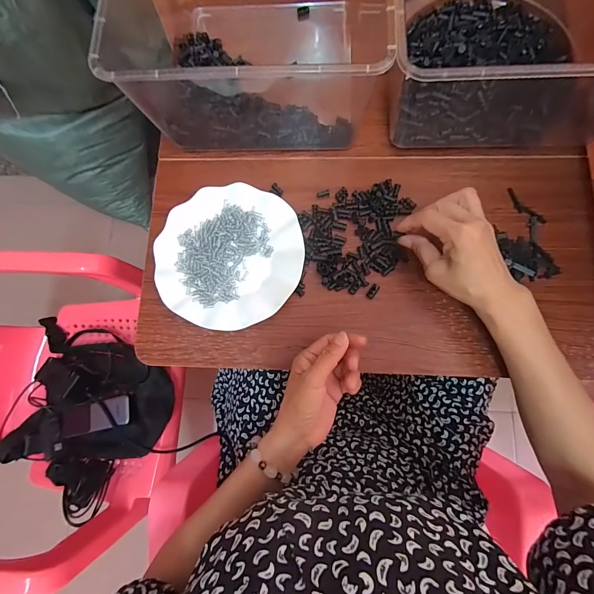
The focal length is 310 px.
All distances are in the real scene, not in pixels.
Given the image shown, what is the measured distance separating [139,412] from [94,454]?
4.68 inches

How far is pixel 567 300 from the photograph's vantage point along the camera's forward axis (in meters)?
0.378

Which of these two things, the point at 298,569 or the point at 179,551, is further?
the point at 179,551

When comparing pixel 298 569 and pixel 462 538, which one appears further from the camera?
pixel 462 538

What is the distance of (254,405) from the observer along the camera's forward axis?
1.623 ft

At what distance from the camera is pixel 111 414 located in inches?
22.45

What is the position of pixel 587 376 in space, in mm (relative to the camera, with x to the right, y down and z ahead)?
(343, 93, 369)

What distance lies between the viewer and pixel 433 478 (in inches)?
16.26

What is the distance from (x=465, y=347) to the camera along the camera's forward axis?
1.264ft

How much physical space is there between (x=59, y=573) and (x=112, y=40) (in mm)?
997

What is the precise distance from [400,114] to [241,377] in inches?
17.99

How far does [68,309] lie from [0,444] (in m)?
0.261

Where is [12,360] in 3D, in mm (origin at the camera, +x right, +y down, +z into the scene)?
(-548, 122, 604)

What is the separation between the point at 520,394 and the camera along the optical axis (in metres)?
0.334

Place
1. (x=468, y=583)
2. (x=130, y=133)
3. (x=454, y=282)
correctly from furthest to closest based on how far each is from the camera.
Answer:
(x=130, y=133)
(x=454, y=282)
(x=468, y=583)

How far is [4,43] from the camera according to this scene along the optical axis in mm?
510

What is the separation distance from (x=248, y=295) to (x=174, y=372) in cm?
30.6

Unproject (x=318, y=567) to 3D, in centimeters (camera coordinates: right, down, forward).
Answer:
(1.4, 18.3, 21.2)

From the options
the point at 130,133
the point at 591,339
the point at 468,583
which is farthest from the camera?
the point at 130,133

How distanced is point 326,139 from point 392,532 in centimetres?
43.9

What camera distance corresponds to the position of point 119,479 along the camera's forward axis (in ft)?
1.889

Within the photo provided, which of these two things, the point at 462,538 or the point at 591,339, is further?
the point at 591,339

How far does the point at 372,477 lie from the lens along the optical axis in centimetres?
36.1
